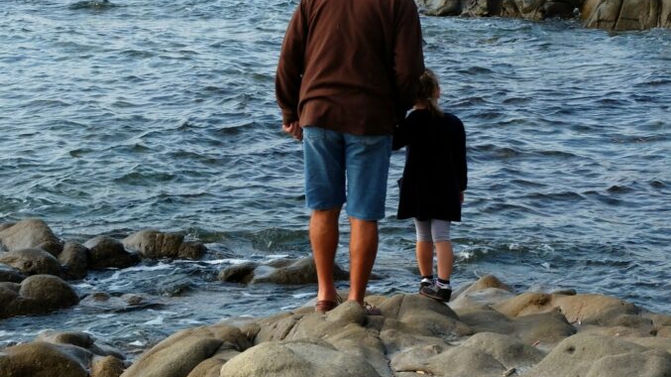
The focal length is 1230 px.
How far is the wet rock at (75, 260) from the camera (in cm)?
1057.8
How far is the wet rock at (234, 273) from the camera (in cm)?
1040.6
